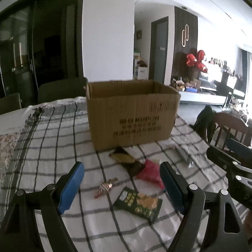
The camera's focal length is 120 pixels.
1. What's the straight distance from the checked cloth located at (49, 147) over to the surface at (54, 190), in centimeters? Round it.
I get 30 cm.
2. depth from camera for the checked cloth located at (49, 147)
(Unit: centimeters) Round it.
Approximately 31 cm.
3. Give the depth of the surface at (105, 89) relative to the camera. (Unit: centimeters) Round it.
Roughly 35 cm.
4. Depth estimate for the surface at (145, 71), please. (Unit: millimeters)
3303 mm, roughly.
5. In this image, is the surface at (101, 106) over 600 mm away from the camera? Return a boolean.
False
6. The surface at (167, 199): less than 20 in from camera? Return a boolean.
True
